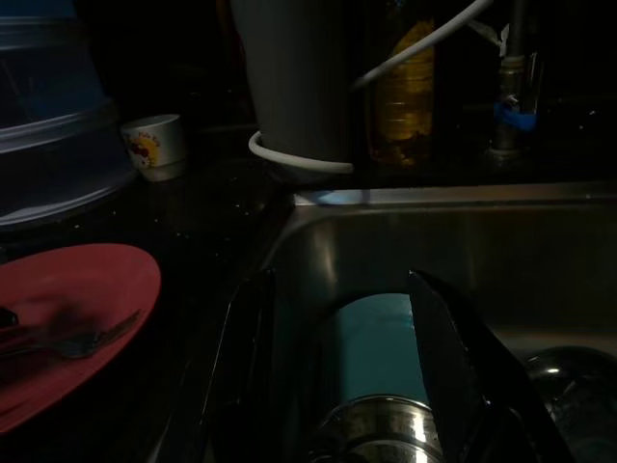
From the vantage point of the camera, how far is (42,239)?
16.84 inches

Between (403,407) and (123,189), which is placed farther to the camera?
(123,189)

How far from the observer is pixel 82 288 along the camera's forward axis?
31.1cm

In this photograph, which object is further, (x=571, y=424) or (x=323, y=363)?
(x=323, y=363)

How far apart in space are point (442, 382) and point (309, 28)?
1.257 ft

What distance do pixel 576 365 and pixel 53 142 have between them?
0.603 meters

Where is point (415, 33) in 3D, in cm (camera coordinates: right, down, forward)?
(11.8, -21.3, 43.2)

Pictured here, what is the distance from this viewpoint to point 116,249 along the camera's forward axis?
1.076ft

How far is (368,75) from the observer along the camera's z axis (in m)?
0.444

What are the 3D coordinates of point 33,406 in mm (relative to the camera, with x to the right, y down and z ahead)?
(-141, 93, 194)

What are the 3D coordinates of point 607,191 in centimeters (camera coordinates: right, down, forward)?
(30.8, -3.2, 39.7)

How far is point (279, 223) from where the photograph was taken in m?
0.431

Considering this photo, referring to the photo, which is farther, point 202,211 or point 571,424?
point 202,211

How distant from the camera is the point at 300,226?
17.41 inches

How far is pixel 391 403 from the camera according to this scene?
1.192 ft

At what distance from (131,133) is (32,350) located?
1.140 ft

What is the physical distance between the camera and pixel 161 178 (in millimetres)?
553

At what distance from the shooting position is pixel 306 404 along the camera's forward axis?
1.369ft

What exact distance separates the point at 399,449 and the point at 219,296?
0.216m

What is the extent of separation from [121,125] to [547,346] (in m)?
0.623

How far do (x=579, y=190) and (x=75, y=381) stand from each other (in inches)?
18.60
